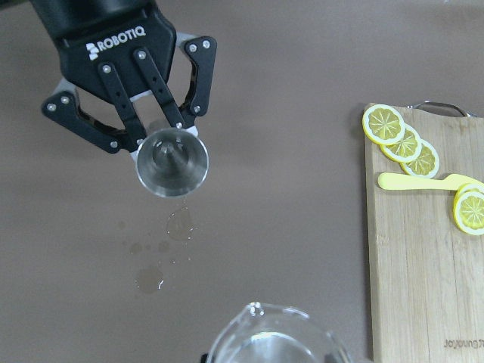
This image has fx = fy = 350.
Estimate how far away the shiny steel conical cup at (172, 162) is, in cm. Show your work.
Actual size ≈ 4.6 cm
Edge pixels: (136, 162), (208, 162)
Size in the image = 208 − 136 = 72 px
Depth = focal length × actual size ÷ size in the image = 350 × 4.6 ÷ 72 = 22.4 cm
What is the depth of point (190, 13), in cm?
47.2
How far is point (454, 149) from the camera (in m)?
0.483
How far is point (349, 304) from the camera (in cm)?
42.4
